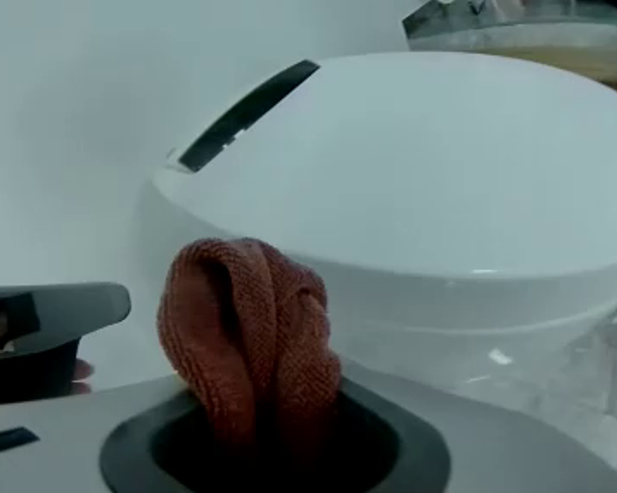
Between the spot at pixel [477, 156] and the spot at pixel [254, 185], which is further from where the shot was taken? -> The spot at pixel [254, 185].
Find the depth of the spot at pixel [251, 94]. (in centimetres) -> About 33.6 cm from the camera.
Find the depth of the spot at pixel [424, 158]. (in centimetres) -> 18.2 cm, roughly.
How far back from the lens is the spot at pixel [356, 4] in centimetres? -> I'd say 71.4 cm.
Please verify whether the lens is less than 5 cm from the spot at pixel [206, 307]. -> No.
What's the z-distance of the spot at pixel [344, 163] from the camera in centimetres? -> It's 20.7 cm away.
